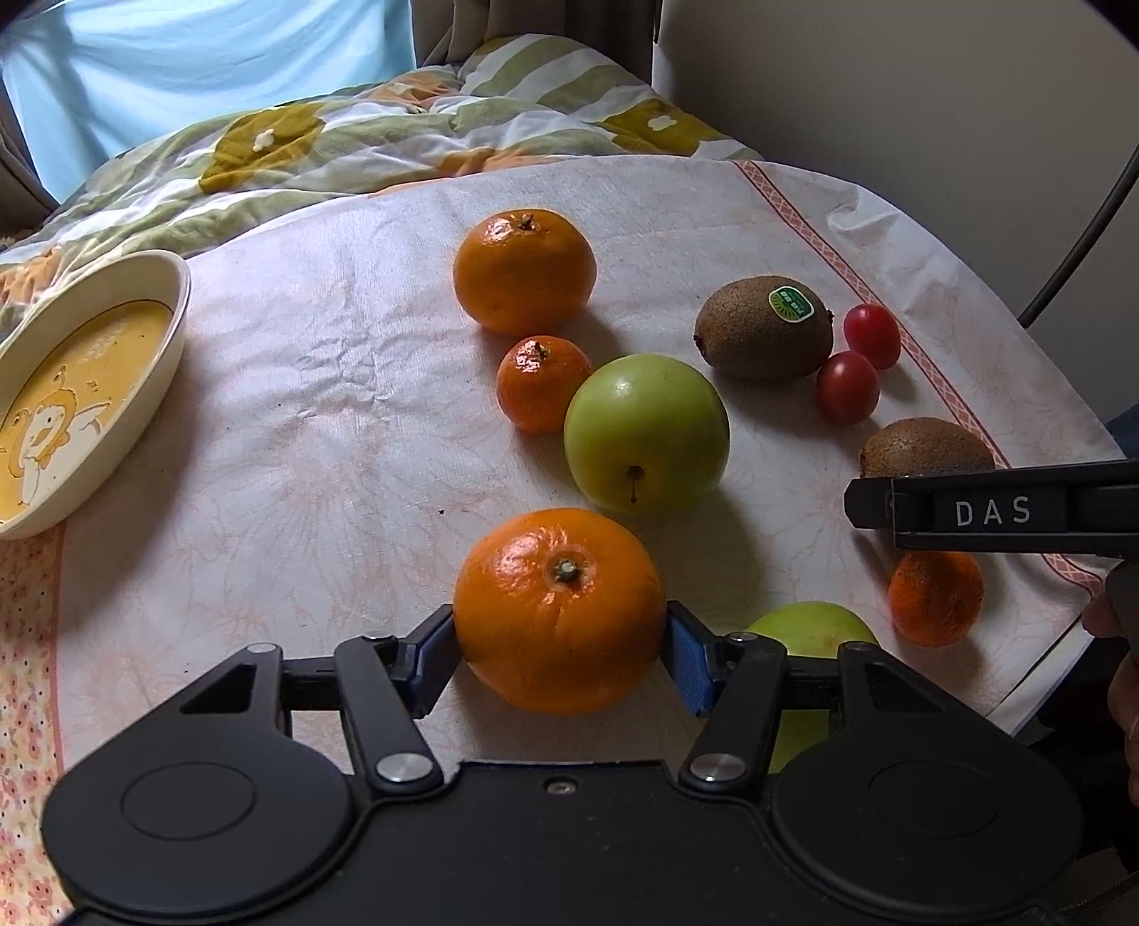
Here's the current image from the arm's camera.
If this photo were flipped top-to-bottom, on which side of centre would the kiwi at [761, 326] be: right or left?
Right
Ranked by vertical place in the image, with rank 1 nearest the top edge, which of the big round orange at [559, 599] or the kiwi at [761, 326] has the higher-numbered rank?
The big round orange
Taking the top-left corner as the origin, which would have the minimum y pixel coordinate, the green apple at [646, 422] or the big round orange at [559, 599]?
The green apple
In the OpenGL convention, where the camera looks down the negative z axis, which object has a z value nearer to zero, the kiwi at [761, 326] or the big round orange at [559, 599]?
The big round orange
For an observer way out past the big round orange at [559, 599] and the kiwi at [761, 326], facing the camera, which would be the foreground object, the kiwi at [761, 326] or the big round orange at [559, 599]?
The kiwi
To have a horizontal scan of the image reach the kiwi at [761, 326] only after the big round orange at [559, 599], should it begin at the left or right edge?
Left
